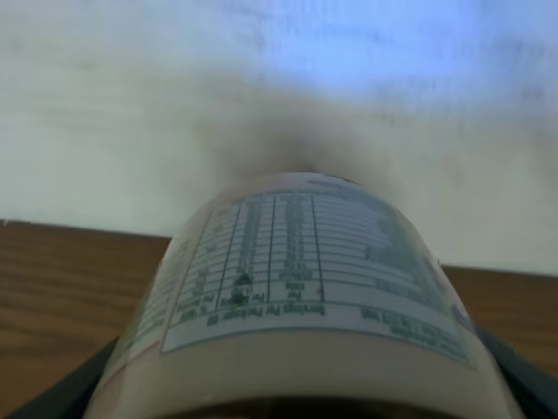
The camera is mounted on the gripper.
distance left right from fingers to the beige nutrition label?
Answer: right by 0.4 centimeters
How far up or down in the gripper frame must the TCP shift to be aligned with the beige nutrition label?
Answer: up by 3.5 centimeters
